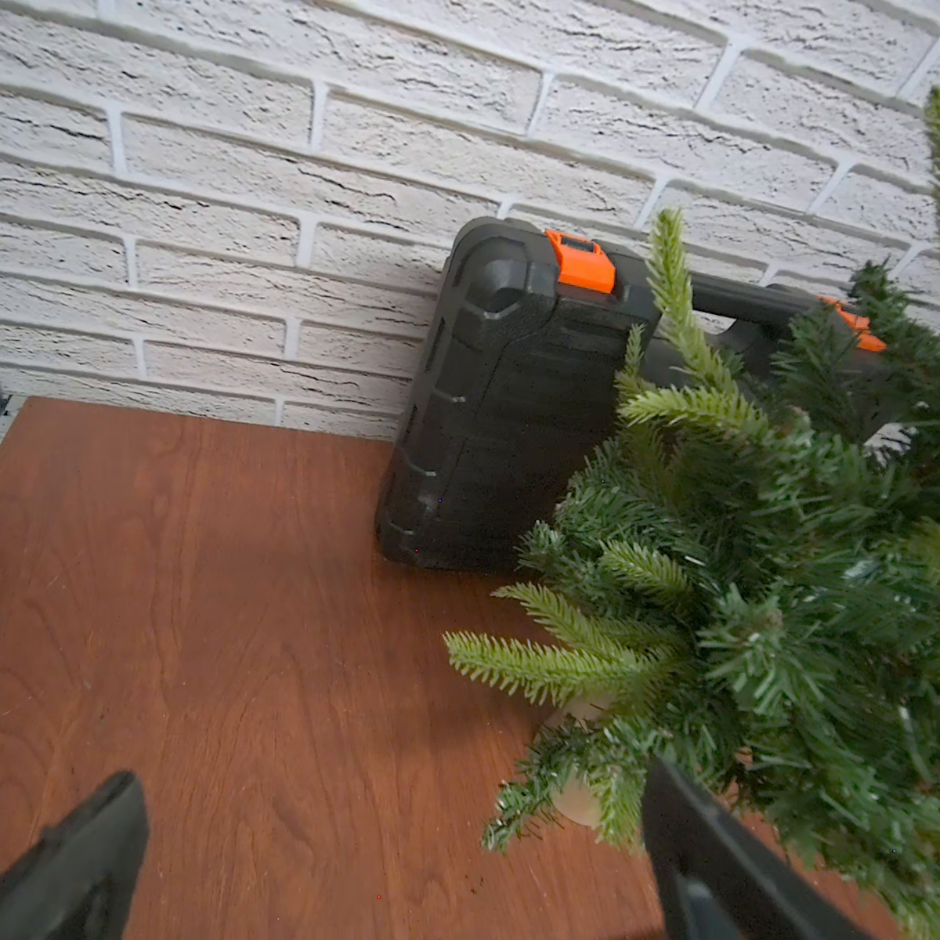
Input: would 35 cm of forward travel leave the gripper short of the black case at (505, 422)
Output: no
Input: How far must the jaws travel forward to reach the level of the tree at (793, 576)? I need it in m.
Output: 0.120 m in the pointing direction.
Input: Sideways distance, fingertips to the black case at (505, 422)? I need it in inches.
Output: From here, 2.9 in right.
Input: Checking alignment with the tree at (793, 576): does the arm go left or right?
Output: From what I can see, right.
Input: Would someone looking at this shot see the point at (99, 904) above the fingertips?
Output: No.
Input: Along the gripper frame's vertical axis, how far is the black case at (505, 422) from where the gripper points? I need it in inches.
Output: It's 1.6 in down in the gripper's frame.
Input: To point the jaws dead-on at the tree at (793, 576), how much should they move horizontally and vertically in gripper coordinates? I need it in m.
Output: Shift 0.167 m right and 0.045 m down.
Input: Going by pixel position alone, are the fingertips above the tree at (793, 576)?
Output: No.
